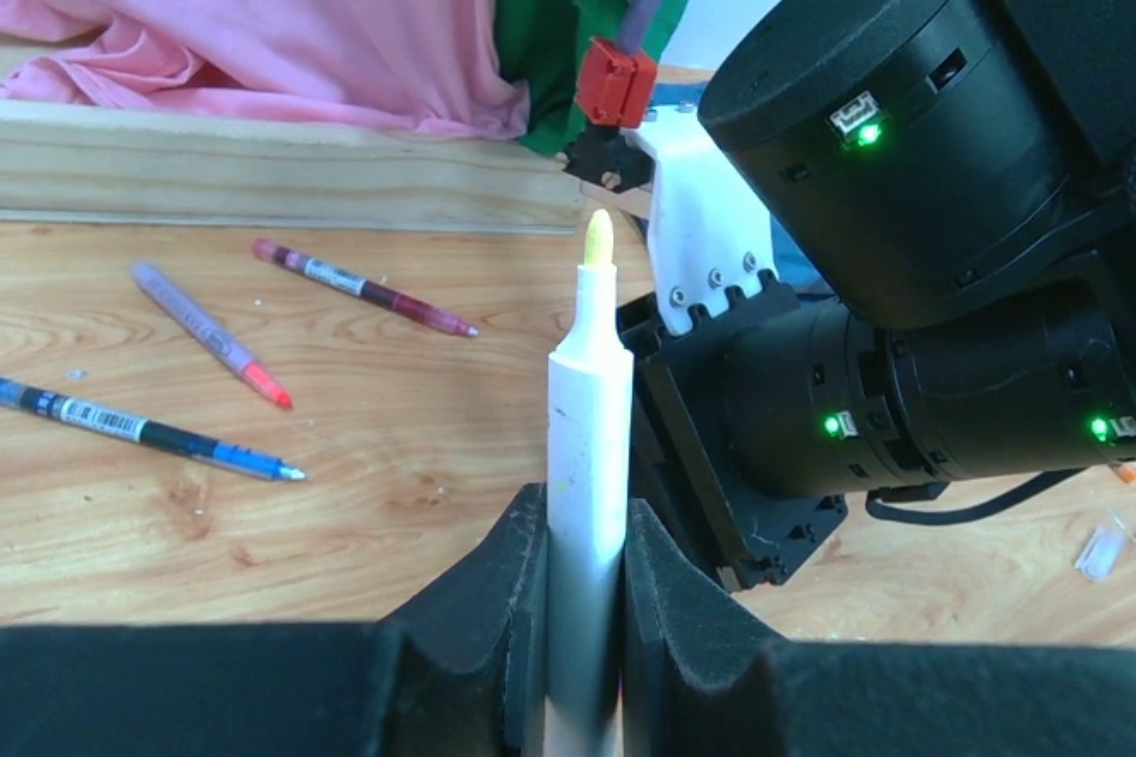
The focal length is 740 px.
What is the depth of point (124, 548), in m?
0.260
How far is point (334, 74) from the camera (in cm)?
40.7
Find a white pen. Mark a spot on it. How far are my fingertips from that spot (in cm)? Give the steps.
Where the fingertips would meet: at (588, 511), depth ~ 14.9 cm
White pen: at (588, 411), depth ~ 10.5 cm
Ahead = object depth - fingertip depth = 10.5 - 14.9 = -4.4 cm
Right of the fingertips ~ 0.0 cm
Down from the fingertips ~ -1.9 cm
Distance = sqrt(ahead**2 + right**2 + down**2) = sqrt((-4.4)**2 + 0.0**2 + (-1.9)**2) = 4.8 cm
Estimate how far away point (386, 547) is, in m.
0.291
